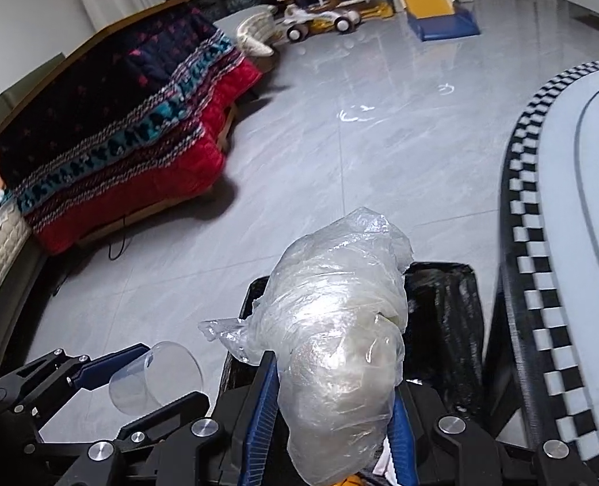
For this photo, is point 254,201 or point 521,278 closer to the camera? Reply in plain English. The closer one is point 521,278.
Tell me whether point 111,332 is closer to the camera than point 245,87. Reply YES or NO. YES.
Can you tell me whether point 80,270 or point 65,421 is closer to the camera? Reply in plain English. Point 65,421 is closest.
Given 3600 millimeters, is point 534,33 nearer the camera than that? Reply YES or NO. YES.
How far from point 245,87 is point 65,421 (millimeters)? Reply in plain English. They're about 1505 millimeters apart.
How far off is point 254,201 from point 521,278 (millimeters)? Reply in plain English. That's roughly 982 millimeters.
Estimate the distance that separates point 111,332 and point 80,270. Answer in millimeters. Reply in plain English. Estimated: 523 millimeters.
